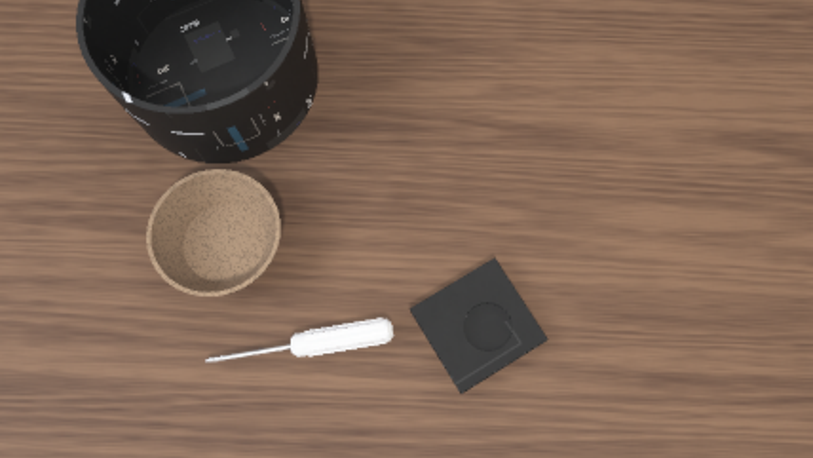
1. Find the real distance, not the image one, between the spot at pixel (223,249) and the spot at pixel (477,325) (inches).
6.9 in
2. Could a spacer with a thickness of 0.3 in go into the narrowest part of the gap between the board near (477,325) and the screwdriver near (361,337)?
Yes
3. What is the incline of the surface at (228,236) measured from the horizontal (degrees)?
0°
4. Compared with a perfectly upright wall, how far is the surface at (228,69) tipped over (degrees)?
90°
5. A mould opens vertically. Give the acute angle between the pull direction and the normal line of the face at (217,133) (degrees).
89°
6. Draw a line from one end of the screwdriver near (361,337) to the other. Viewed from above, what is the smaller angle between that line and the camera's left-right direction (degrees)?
9°
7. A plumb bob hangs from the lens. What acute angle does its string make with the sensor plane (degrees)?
73°
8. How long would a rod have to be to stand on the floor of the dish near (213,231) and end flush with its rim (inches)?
1.0 in
